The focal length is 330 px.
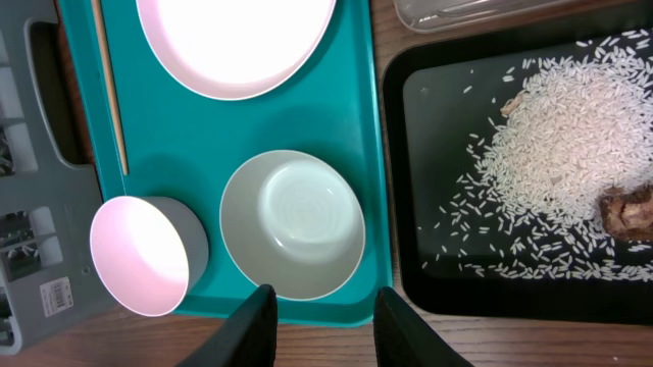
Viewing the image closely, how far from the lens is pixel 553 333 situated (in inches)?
9.93

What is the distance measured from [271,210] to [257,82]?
0.11 m

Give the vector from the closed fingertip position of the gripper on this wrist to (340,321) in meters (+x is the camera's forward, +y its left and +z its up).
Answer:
(0.200, -0.015, -0.090)

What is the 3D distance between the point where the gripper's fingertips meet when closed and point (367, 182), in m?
0.19

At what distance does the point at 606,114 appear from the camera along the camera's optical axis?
0.22 meters

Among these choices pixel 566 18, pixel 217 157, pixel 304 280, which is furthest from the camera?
pixel 217 157

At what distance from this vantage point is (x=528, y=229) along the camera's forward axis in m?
0.24

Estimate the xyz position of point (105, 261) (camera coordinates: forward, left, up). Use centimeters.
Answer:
(33.5, 22.2, -8.1)

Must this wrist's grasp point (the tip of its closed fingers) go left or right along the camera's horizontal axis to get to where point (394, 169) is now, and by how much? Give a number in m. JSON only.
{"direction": "right", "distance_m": 0.056}

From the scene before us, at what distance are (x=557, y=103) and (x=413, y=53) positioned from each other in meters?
0.10

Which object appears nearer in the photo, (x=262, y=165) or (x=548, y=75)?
(x=548, y=75)

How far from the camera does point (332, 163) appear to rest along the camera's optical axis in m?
0.28

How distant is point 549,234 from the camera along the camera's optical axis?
0.787 ft

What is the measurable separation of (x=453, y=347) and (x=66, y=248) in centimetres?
39.2

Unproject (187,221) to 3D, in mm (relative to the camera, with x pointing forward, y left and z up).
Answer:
(313, 129, -38)

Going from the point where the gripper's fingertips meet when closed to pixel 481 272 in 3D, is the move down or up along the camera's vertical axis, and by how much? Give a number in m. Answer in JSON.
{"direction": "down", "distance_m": 0.037}

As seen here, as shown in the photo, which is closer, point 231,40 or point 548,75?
point 548,75

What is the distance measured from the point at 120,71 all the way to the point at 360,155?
0.26m

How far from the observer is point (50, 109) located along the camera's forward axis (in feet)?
1.13

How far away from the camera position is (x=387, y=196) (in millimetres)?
265

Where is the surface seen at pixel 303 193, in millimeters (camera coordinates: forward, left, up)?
(291, 17, -10)

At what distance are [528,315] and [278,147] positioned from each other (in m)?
0.24

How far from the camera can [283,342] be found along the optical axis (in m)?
0.34

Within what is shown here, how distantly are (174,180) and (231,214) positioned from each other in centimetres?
9.7

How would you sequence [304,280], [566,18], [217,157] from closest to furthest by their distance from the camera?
1. [566,18]
2. [304,280]
3. [217,157]

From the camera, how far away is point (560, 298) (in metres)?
0.24
